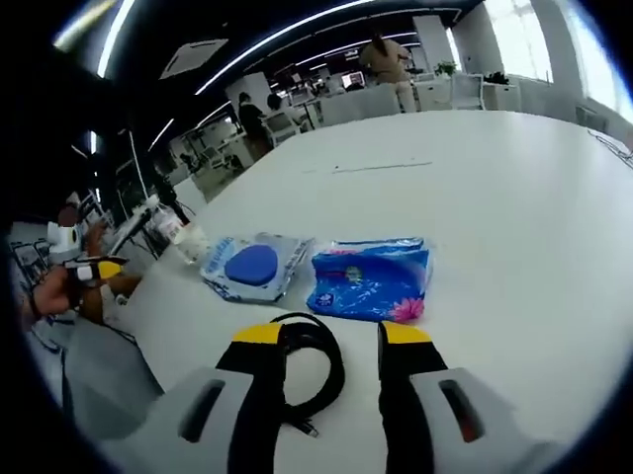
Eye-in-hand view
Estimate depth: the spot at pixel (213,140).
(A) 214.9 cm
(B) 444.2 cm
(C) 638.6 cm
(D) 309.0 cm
B
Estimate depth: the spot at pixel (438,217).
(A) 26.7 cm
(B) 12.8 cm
A
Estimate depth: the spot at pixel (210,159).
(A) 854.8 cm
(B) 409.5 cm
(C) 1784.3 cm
B
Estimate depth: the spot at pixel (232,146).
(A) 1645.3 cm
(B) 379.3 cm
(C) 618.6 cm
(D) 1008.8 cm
B
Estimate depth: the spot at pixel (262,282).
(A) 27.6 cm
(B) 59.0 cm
A
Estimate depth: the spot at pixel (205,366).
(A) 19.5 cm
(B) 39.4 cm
A
